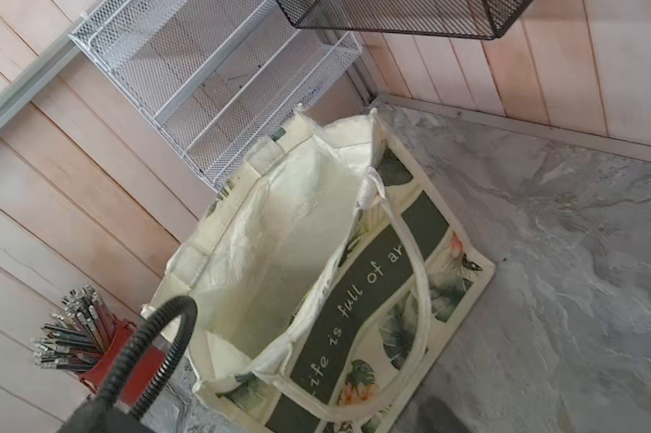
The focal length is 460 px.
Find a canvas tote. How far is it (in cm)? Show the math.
Pixel: (329, 267)
Endpoints: (229, 419), (408, 153)
Size in pixels = √((408 - 229)² + (419 - 153)²) = 321 px
Physical size ≈ 28.3 cm
Distance = focal length × physical size / size in pixels = 460 × 28.3 / 321 = 40.6 cm
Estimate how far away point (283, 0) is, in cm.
65.5
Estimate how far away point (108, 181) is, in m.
0.75
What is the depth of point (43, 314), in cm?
75.6
